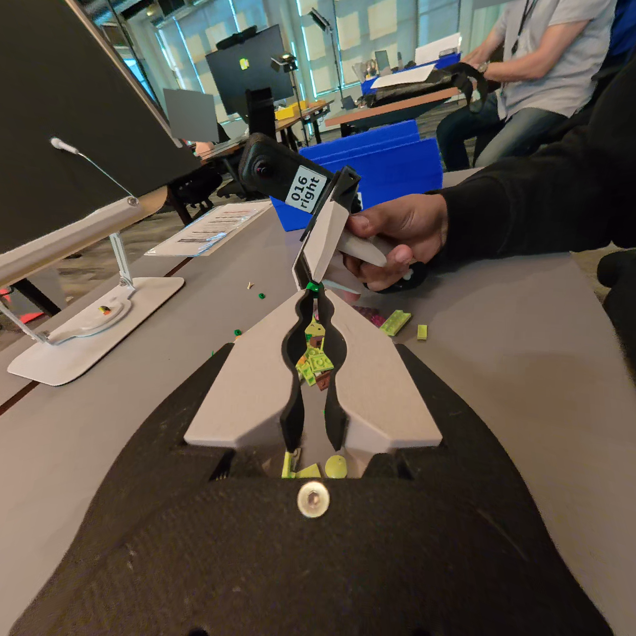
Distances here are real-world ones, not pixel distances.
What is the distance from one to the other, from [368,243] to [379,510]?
180 mm

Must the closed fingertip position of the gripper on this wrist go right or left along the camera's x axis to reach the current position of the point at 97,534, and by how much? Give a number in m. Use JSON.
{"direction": "left", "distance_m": 0.040}

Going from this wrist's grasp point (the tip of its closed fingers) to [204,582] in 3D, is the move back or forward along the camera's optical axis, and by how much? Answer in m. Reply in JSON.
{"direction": "back", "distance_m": 0.112}

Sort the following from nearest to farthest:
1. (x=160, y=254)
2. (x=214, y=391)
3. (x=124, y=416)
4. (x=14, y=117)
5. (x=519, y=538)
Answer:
(x=519, y=538), (x=214, y=391), (x=124, y=416), (x=14, y=117), (x=160, y=254)

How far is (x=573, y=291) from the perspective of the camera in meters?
0.248

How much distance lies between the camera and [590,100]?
1.324 metres

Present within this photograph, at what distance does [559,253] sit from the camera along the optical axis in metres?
0.292

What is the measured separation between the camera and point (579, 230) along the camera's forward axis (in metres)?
0.275

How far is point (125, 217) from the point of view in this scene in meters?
0.338

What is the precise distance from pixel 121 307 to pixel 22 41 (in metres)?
0.316

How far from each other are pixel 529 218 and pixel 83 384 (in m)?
0.527

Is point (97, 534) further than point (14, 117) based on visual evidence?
No

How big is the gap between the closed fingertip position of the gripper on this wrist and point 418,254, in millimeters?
159

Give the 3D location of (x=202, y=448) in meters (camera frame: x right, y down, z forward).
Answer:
(-0.027, 0.031, 0.063)

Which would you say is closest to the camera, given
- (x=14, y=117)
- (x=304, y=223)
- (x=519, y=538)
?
(x=519, y=538)

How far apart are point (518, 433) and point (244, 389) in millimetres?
186

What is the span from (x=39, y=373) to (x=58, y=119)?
0.309 metres

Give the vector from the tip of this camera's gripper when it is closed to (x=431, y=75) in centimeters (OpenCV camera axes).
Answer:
(55.6, -117.9, 116.0)

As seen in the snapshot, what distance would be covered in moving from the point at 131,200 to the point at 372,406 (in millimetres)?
404

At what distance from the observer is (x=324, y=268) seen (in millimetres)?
154

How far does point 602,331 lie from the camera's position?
21.2cm

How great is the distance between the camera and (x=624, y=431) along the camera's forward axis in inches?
6.29

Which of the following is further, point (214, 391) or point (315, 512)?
point (214, 391)

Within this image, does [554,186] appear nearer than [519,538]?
No

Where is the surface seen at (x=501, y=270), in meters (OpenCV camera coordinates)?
(0.202, -0.053, 0.295)

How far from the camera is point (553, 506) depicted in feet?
0.467

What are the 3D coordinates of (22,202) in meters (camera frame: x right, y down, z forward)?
(-0.308, -0.120, 0.278)
